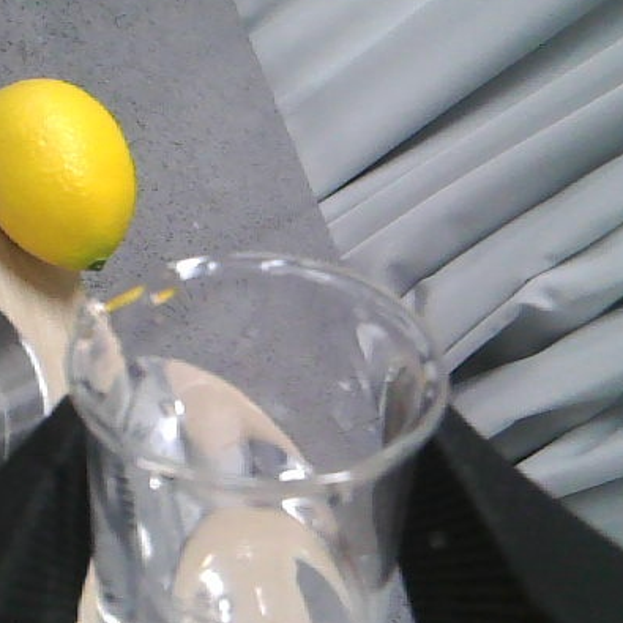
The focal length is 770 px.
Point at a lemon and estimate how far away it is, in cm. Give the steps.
Location: (51, 147)
Endpoints: (31, 80), (86, 266)
Size in pixels = √((86 - 31)² + (266 - 80)²) = 194 px
True size ≈ 8.1 cm
Distance = focal length · true size / size in pixels = 770 · 8.1 / 194 = 32.1 cm
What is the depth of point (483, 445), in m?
0.095
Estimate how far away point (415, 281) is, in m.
0.636
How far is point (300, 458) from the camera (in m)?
0.137
